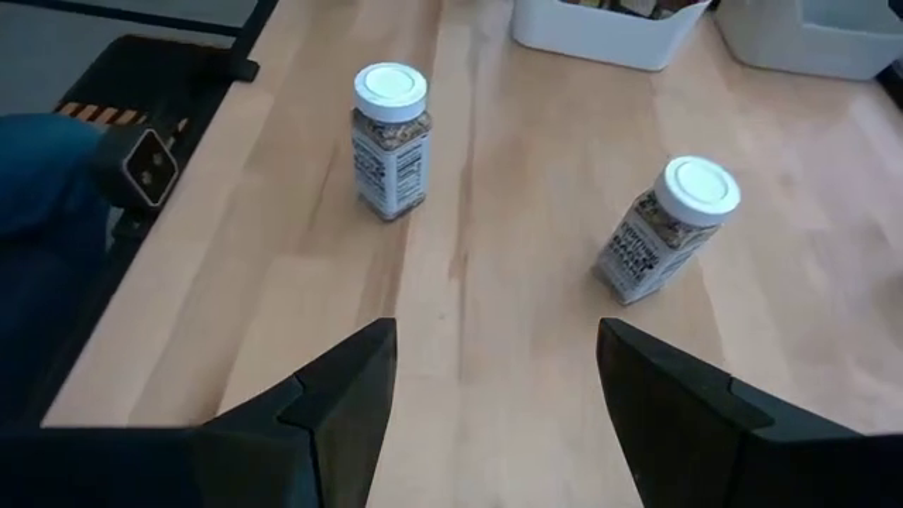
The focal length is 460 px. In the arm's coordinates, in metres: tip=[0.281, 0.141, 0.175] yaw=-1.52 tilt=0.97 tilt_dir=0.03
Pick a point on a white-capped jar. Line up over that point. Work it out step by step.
White-capped jar: pixel (679, 212)
Going straight down, the gripper lands at: (459, 473)
Gap right in the image ≈ 0.122 m
Gap up in the image ≈ 0.123 m
Image right, in the arm's axes = (cos(yaw), sin(yaw)) = (cos(-1.52), sin(-1.52)) = (0.051, -0.999)
Image up, in the arm's axes = (-sin(yaw), cos(yaw)) = (0.999, 0.051)
Move = gap right * image right + gap up * image up = 0.122 * (0.051, -0.999) + 0.123 * (0.999, 0.051) = (0.129, -0.116) m
Goal = tip + move = (0.281, 0.141) + (0.129, -0.116) = (0.410, 0.025) m
Distance to move = sqrt(0.129^2 + (-0.116)^2) = 0.173 m
Already lined up (within 0.02 m)? 0.173 >= 0.02, so no
